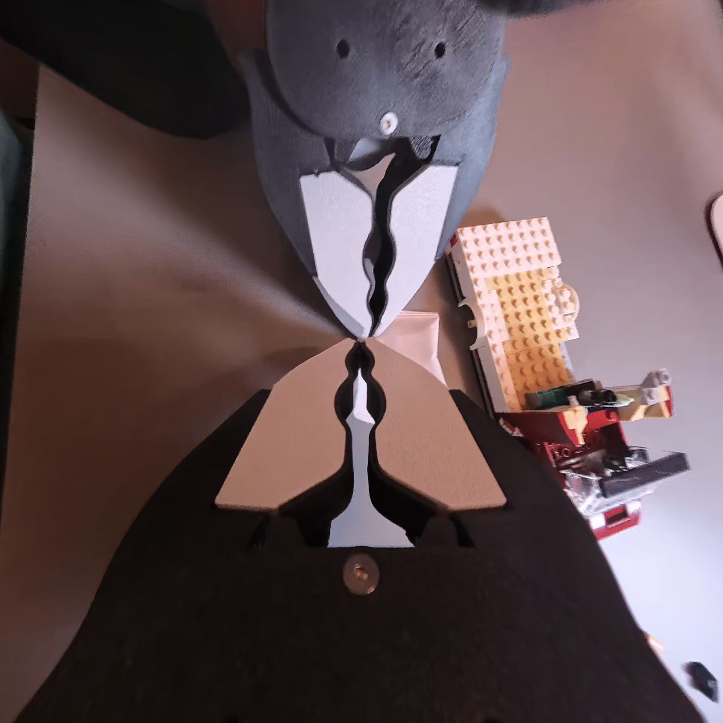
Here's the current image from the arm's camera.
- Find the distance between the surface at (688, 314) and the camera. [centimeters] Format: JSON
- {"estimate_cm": 23.4}
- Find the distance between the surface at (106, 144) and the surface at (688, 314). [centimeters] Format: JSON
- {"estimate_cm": 41.3}
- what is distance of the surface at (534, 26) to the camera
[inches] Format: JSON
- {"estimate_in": 9.8}
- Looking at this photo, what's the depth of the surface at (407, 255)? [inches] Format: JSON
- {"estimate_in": 5.6}
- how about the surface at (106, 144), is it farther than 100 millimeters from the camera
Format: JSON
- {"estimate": true}
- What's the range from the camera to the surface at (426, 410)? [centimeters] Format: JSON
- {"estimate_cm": 8.9}
